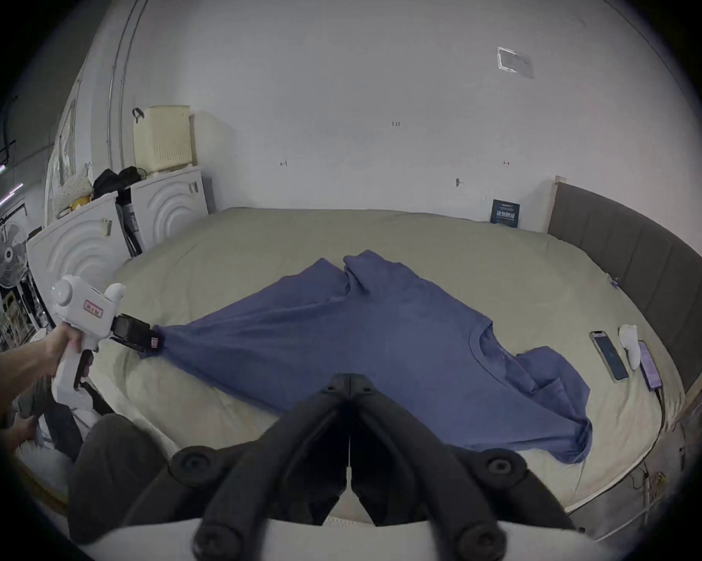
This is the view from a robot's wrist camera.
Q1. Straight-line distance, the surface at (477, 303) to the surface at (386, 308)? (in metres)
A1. That's roughly 0.20m.

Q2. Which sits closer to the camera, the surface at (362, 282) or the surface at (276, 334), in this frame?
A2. The surface at (276, 334) sits closer.

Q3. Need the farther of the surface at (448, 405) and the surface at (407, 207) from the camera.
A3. The surface at (407, 207), it's more distant.

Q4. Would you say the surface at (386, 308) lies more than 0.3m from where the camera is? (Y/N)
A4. Y.

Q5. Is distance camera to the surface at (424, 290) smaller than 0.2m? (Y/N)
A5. N.

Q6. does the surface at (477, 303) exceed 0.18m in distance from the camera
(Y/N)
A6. Y.

